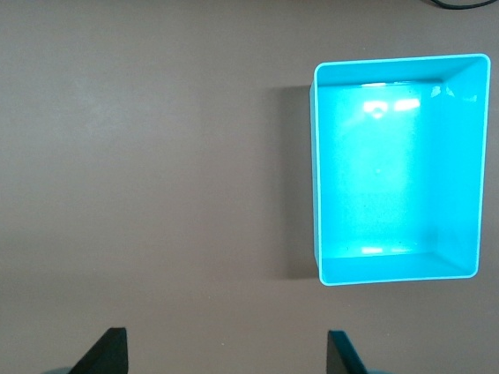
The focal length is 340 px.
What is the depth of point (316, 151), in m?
0.488
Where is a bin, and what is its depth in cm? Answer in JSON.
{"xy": [398, 168], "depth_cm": 59.0}
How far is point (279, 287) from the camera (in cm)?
62.7
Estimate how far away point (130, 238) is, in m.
0.612
